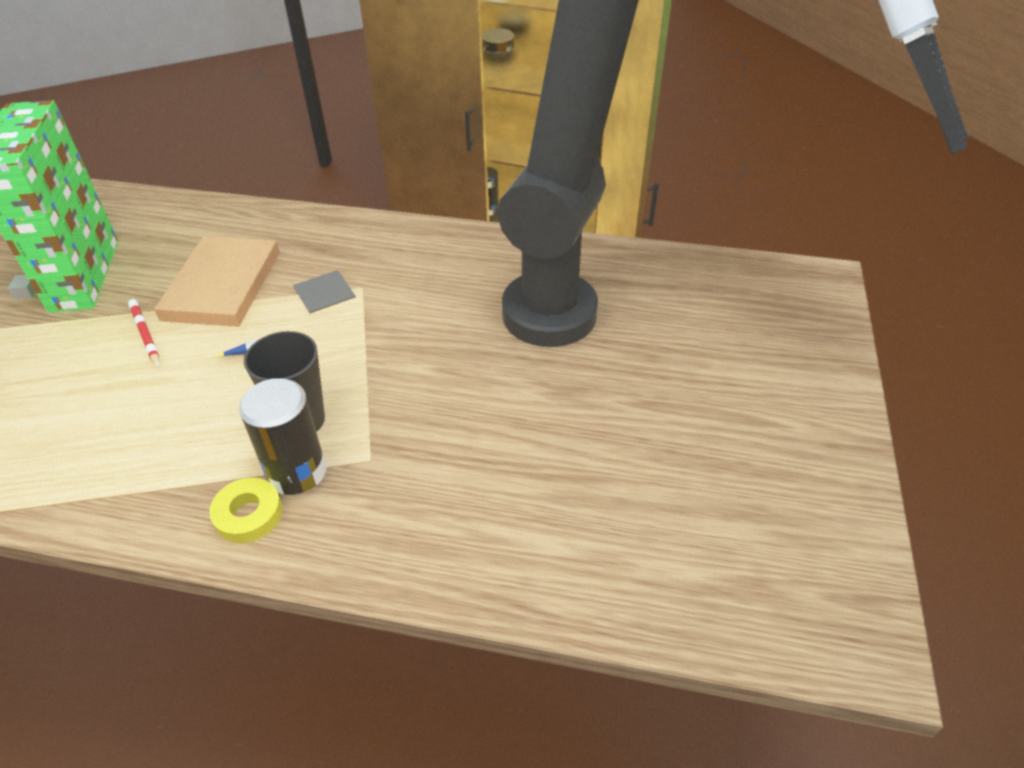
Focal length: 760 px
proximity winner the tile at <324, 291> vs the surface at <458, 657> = the tile at <324, 291>
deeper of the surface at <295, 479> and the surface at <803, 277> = the surface at <803, 277>
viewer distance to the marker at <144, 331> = 100.8 centimeters
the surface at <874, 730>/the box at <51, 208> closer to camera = the box at <51, 208>
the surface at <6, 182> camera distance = 91.7 centimeters
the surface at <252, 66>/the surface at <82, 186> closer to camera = the surface at <82, 186>
